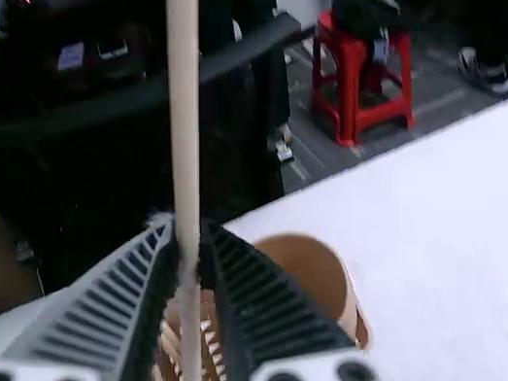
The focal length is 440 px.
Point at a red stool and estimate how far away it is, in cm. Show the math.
Pixel: (349, 51)
Edges: (313, 79), (411, 79)
Size in pixels = 411 - 313 = 98 px
Actual size ≈ 31.5 cm
Distance = focal length · actual size / size in pixels = 440 · 31.5 / 98 = 141.4 cm
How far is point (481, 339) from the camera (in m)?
0.36
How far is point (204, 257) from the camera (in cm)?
12.5
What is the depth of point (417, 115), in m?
1.48
